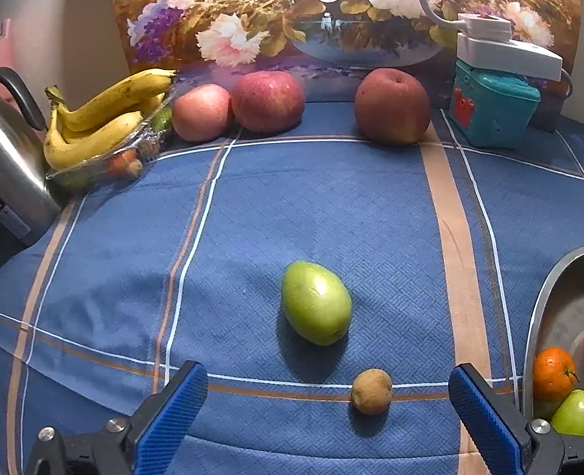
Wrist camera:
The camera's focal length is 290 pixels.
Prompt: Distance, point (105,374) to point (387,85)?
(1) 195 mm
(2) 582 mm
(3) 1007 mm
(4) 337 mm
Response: 4

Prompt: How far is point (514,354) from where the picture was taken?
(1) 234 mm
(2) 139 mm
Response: 2

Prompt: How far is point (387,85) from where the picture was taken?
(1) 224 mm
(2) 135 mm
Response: 1

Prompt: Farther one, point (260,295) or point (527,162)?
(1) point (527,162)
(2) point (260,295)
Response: 1

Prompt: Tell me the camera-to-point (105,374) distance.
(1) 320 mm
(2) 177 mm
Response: 2

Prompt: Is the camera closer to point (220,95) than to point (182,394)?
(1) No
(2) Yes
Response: 1

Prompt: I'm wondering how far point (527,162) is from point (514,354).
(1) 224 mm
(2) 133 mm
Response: 1

